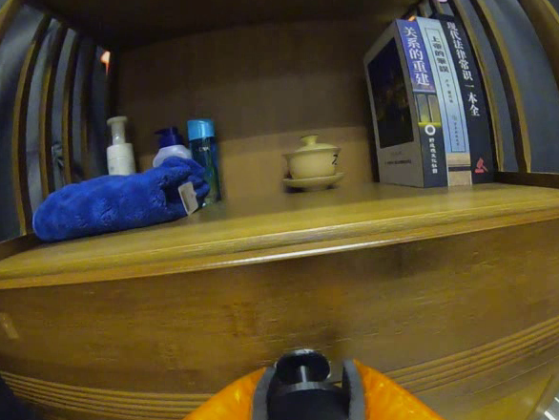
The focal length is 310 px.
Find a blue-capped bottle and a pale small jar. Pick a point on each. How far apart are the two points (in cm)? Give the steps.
Blue-capped bottle: pixel (202, 143), depth ≈ 42.5 cm
Pale small jar: pixel (313, 160), depth ≈ 41.5 cm
Gap across the image ≈ 17.1 cm
Depth gap = 42.5 - 41.5 = 1.0 cm
Distance = √(gap across the image² + depth gap²) = √(17.1² + 1.0²) = 17.1 cm
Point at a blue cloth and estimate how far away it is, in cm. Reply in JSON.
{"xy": [109, 203], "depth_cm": 24.7}
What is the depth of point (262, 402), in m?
0.112
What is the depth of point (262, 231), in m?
0.180
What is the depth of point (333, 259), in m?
0.163
